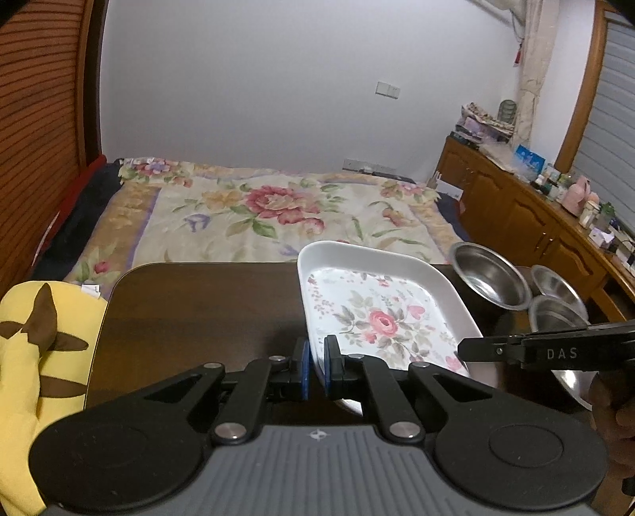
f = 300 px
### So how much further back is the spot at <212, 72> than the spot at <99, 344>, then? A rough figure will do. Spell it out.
One hundred eighteen centimetres.

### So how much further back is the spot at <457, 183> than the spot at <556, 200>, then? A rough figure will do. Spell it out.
Fifty-seven centimetres.

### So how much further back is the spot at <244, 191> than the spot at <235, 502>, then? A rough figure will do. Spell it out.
Ninety-eight centimetres.

